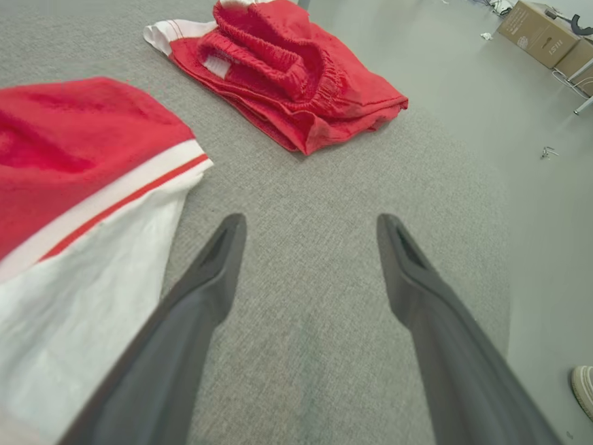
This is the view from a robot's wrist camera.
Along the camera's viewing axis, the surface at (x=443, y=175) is 30.3 centimeters out.
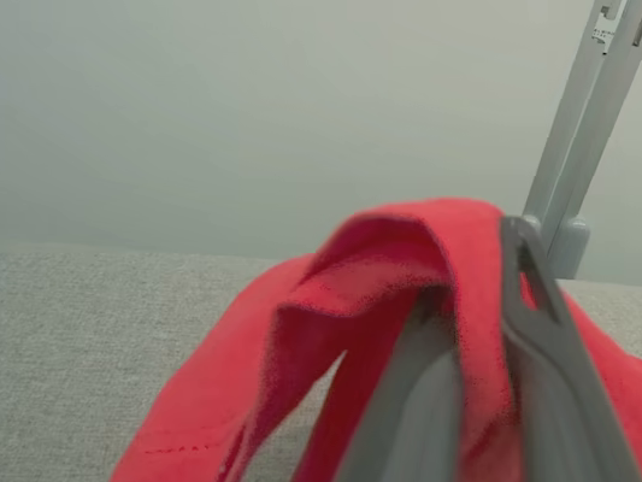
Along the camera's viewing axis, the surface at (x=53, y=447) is 25.2 centimeters out.
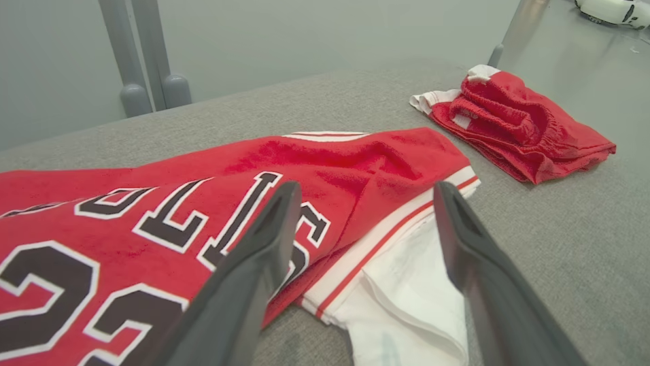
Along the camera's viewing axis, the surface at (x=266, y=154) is 22.7 centimeters out.
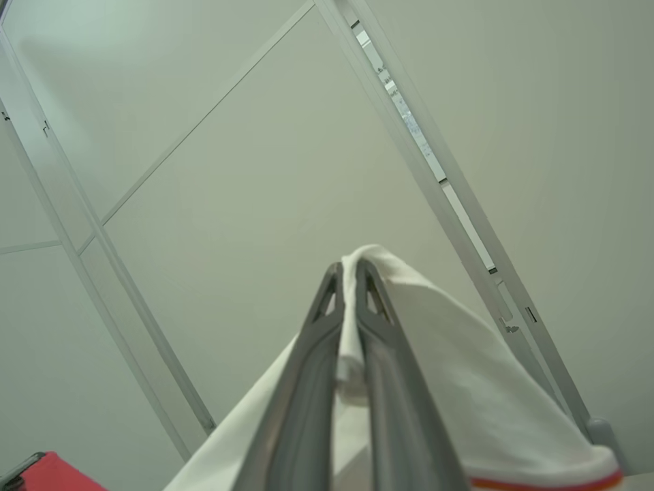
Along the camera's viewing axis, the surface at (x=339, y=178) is 75.5 centimeters out.
